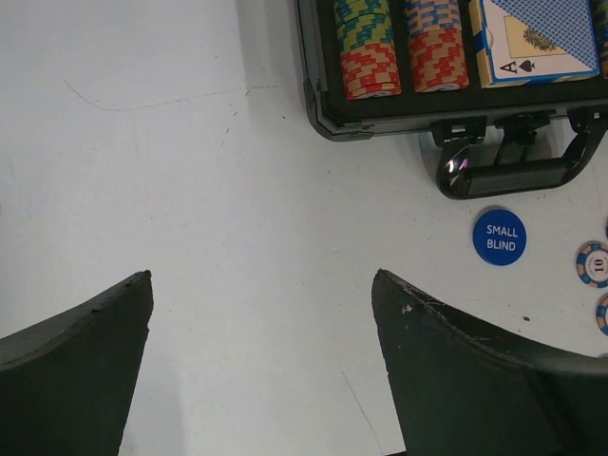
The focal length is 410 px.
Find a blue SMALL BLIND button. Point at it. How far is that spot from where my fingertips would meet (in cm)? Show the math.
Where the fingertips would meet: pixel (260, 280), depth ≈ 14.9 cm
Blue SMALL BLIND button: pixel (498, 237), depth ≈ 35.0 cm
Forward = object depth - fingertip depth = 35.0 - 14.9 = 20.1 cm
Right of the fingertips ≈ 20.2 cm
Down from the fingertips ≈ -1.2 cm
Distance = √(forward² + right² + down²) = √(20.1² + 20.2² + (-1.2)²) = 28.5 cm
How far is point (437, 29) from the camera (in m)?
0.278
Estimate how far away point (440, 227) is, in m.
0.344
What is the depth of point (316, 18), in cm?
28.4
